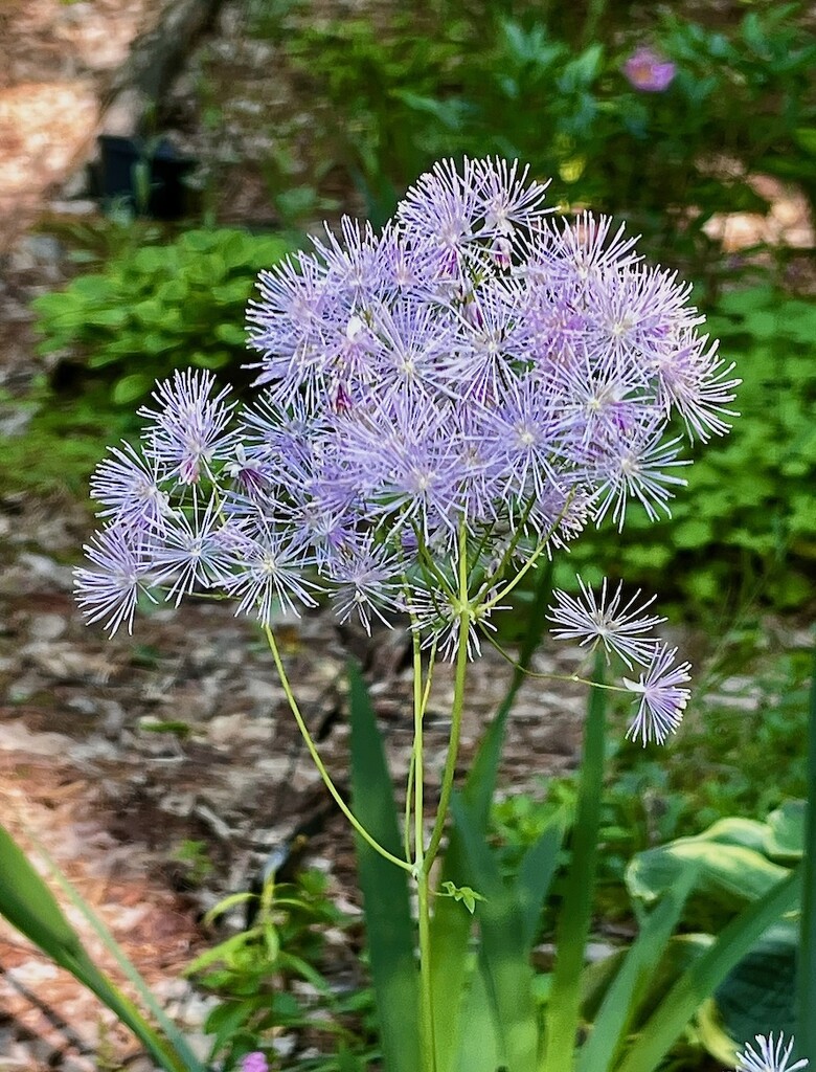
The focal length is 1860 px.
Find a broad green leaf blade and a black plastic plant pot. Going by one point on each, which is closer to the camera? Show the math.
Broad green leaf blade: pixel (712, 862), depth: about 108.9 cm
Black plastic plant pot: pixel (143, 176), depth: about 224.6 cm
Comparison: 108.9 < 224.6
Closer: broad green leaf blade
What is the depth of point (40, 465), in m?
1.77
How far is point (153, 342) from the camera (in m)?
1.82
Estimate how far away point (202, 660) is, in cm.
156.7
